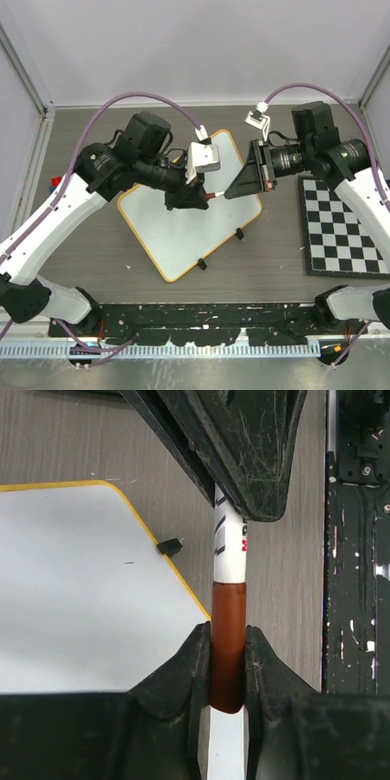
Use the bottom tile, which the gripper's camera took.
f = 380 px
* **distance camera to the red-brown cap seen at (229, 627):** 4.5 in.
